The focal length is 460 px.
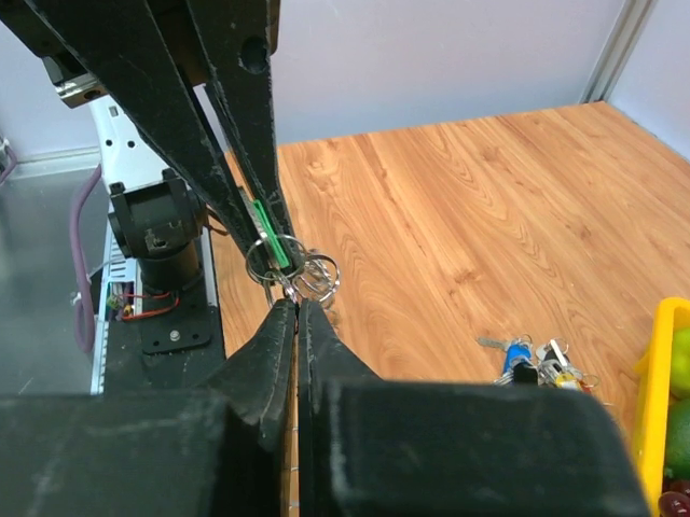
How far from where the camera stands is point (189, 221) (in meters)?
0.420

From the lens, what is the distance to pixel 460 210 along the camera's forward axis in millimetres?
636

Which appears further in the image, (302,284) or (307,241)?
(307,241)

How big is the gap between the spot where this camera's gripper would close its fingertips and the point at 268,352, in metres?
0.053

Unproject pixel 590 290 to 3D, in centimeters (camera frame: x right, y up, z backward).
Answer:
(27.5, -3.6, -55.2)

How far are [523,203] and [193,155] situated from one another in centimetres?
60.2

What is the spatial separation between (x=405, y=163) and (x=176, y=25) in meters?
0.622

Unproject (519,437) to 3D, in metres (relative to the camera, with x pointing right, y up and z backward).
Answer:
(0.012, -0.012, -0.033)

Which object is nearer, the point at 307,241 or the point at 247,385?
the point at 247,385

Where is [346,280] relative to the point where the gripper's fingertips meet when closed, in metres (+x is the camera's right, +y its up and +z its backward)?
(0.022, -0.008, -0.391)

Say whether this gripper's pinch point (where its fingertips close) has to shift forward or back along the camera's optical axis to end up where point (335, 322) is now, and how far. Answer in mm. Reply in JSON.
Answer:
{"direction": "forward", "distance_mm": 349}

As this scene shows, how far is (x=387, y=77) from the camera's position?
0.751 m

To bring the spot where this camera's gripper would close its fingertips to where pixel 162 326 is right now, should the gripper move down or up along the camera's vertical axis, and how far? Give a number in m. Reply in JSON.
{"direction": "down", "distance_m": 0.055}

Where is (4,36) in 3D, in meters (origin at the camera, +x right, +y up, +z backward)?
(-0.435, 0.286, -0.542)

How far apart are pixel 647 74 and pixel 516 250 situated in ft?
1.508

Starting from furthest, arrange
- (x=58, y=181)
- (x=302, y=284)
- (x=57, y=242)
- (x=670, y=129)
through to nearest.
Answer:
(x=670, y=129)
(x=58, y=181)
(x=57, y=242)
(x=302, y=284)

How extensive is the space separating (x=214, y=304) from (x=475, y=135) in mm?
507

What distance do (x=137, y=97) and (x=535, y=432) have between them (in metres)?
0.107

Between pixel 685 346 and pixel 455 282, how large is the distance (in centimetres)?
21.0

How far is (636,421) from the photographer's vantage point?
0.435m

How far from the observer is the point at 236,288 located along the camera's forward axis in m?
0.520

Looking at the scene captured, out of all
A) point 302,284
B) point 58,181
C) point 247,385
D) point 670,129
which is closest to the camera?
point 247,385

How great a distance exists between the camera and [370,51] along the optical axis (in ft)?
2.332

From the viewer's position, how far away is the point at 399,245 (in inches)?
22.99

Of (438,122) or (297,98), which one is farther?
(438,122)

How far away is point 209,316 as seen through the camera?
1.591ft

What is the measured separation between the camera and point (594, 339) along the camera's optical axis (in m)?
0.505
